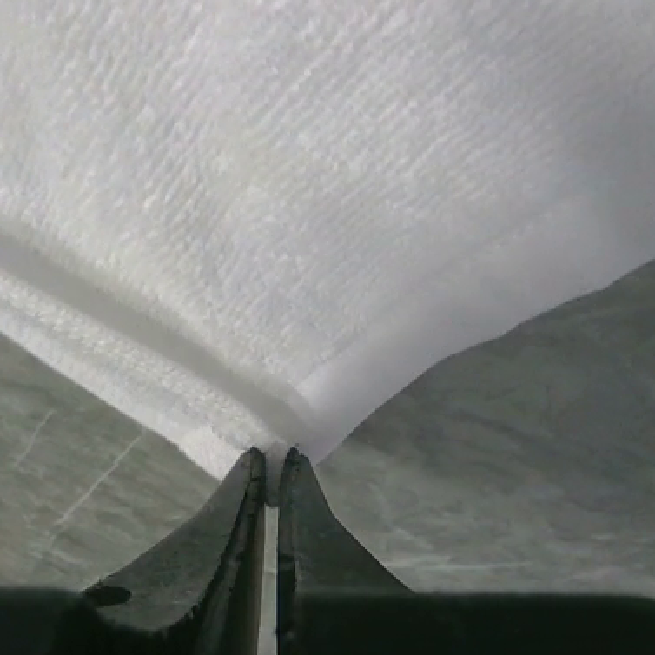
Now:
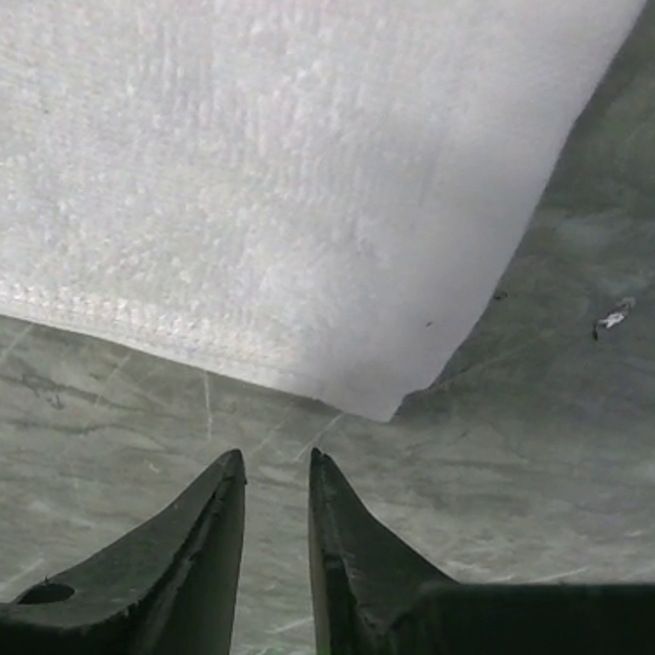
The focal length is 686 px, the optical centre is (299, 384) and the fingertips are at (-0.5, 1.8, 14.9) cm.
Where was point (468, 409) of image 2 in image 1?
[534, 362]
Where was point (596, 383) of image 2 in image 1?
out of view
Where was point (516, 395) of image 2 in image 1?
[595, 360]
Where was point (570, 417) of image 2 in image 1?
[630, 399]
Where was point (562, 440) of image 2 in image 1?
[603, 422]
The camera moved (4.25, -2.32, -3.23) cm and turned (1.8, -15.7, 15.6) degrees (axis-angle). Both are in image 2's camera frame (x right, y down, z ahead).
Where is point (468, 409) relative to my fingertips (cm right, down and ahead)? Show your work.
Same point in image 1: (534, 362)
Lens distortion: small
With the camera's turn undone = (534, 362) rotated by (-1.8, 15.7, -15.6) degrees = (754, 282)
Parallax in x = 754 - 468 = 286 px
Pixels from centre = 754 - 299 = 455 px
Depth = (focal length * move right - pixels from centre * move ahead) / parallax = (686 * 4.25 - 455 * (-3.23)) / 286 = (2915.5 - (-1469.65)) / 286 = 4385.15 / 286 = 15.3 cm
Right of the camera = (x - centre x) * depth / focal length = (468 - 299) * 15.3 / 686 = 3.8 cm
Down from the camera = (y - centre y) * depth / focal length = (409 - 384) * 15.3 / 686 = 0.6 cm
Offset = (right, down, depth) - fingertips = (3.8, 0.6, 15.3) - (-0.5, 1.8, 14.9) = (4.3, -1.2, 0.4) cm
Would the fingertips close on that exact spot? maybe
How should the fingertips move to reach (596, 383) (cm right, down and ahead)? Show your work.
Same point in image 1: out of view, so can't triangulate
Depth ≈ 13.9 cm
Right of the camera = (x - centre x) * depth / focal length = (596 - 299) * 13.9 / 686 = 6.0 cm
Down from the camera = (y - centre y) * depth / focal length = (383 - 384) * 13.9 / 686 = 0.0 cm
Offset = (right, down, depth) - fingertips = (6.0, 0.0, 13.9) - (-0.5, 1.8, 14.9) = (6.5, -1.8, -1.0) cm
Would the fingertips close on that exact spot? no
